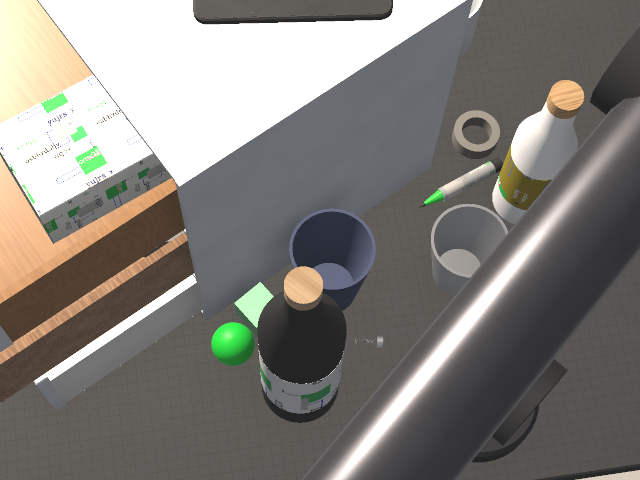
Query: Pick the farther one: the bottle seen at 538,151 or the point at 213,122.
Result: The bottle seen at 538,151
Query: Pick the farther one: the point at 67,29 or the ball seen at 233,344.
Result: The ball seen at 233,344
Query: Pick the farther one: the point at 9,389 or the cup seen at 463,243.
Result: The cup seen at 463,243
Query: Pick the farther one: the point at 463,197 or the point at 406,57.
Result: The point at 463,197
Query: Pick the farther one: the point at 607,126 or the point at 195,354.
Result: The point at 195,354
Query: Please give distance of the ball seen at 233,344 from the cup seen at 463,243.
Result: 0.260 m
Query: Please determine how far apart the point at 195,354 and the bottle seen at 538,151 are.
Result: 0.390 m
